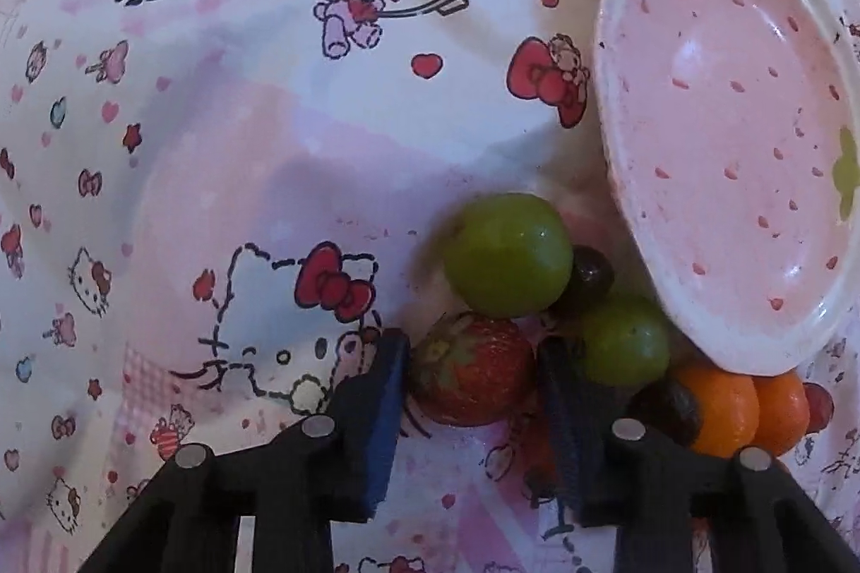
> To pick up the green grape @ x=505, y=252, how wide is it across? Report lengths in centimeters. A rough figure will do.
3 centimeters.
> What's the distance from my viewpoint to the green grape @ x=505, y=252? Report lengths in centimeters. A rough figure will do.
10 centimeters.
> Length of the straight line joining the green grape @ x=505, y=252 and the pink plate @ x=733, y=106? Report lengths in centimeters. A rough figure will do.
13 centimeters.
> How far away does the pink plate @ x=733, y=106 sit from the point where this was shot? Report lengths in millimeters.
159 millimeters.
